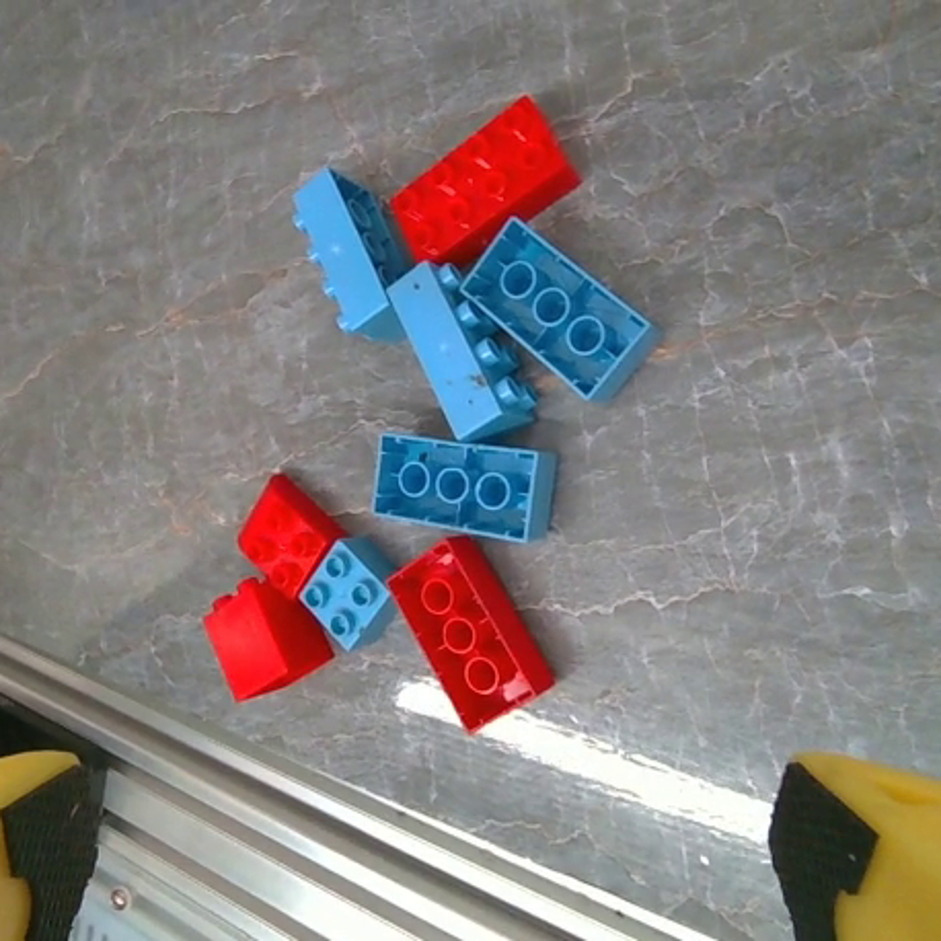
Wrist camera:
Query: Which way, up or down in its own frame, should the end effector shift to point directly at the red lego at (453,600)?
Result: down
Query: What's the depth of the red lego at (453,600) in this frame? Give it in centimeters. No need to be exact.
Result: 29 centimetres
